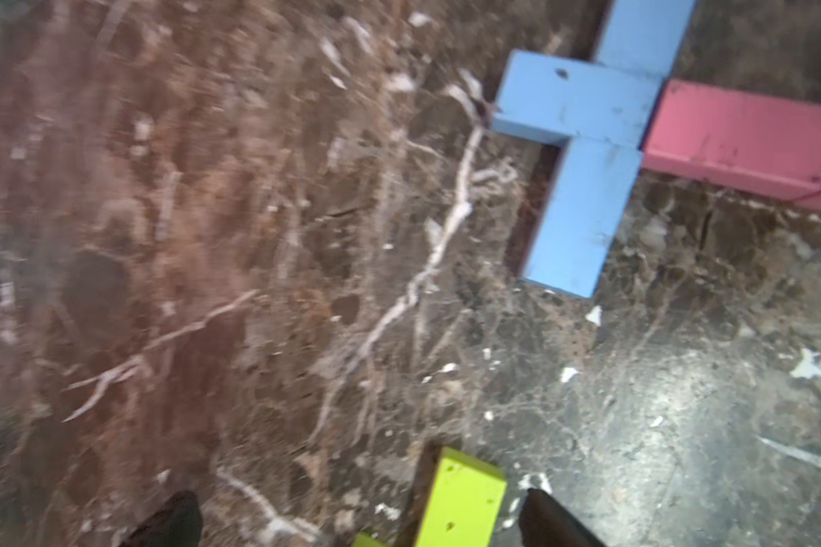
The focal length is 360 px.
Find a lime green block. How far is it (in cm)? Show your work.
Location: (468, 490)
Edges: (423, 517), (490, 536)
Size in the image = √((490 − 423)² + (536 − 517)²) = 70 px
Actual size ≈ 3.1 cm
Distance from the camera = focal length × actual size ÷ size in the image = 360 × 3.1 ÷ 70 = 15.9 cm
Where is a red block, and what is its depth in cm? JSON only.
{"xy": [760, 144], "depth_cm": 13.6}
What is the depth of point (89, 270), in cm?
24.1
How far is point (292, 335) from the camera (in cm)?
20.3
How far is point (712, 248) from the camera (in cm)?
15.2
